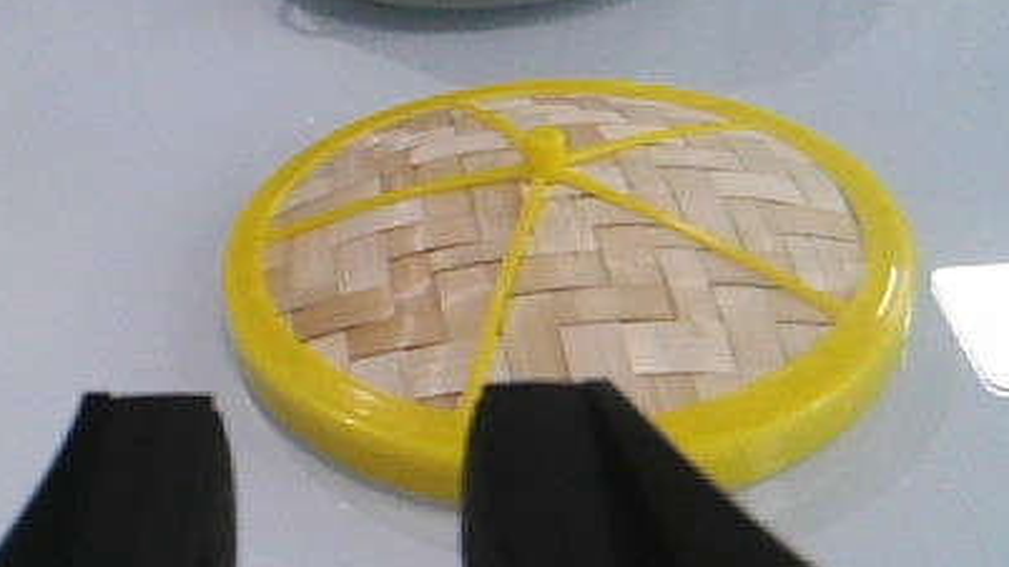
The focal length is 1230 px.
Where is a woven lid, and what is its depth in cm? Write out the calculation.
Location: (666, 244)
Opposite edges: (227, 302), (909, 272)
Apparent size = sqrt((909 - 227)^2 + (302 - 272)^2) = 683 px
Physical size ≈ 20.7 cm
Depth = focal length * physical size / apparent size = 1230 * 20.7 / 683 = 37.3 cm
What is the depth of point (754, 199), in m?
0.394
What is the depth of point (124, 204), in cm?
50.0
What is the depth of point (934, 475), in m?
0.326
